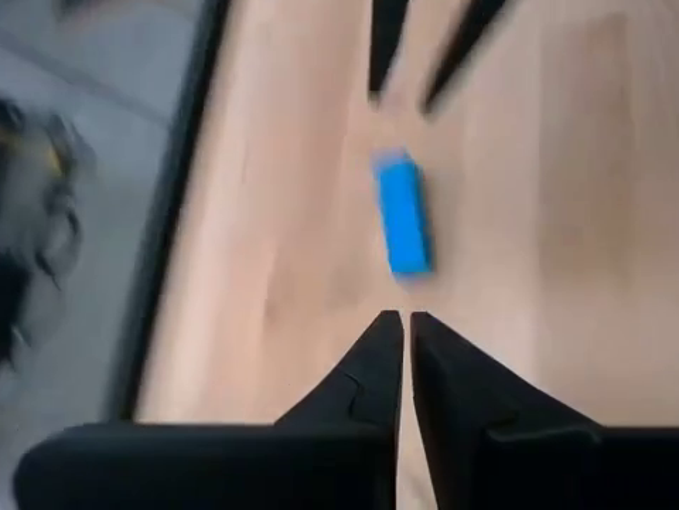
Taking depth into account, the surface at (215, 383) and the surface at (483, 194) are 23.2 cm apart.
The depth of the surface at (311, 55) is 39.1 cm.
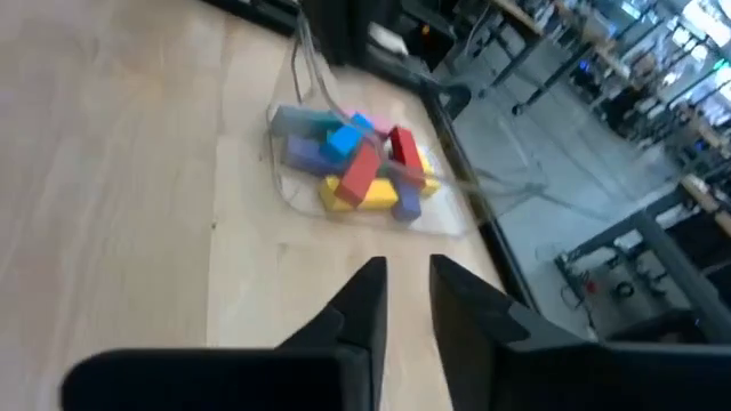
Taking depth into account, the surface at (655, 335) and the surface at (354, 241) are 226.2 cm apart.
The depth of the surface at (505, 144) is 42.6 cm.
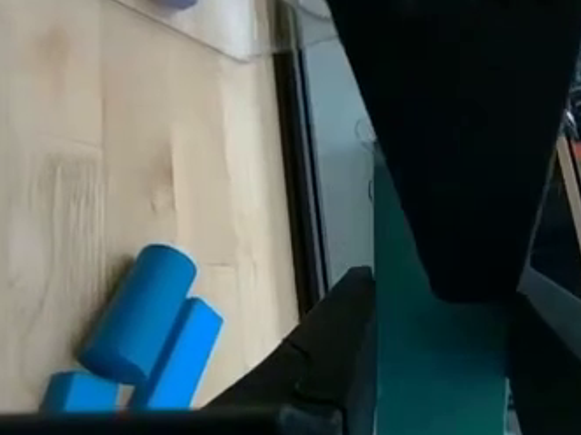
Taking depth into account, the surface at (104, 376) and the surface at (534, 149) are 24.1 cm apart.
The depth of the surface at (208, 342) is 32.0 cm.
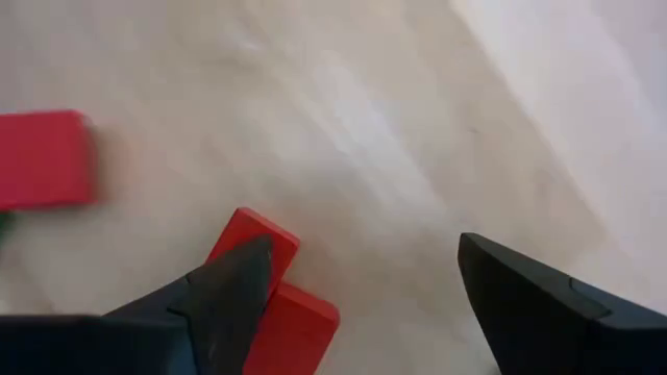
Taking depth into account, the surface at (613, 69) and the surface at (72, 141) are 19.8 cm apart.
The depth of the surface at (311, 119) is 12.6 cm.
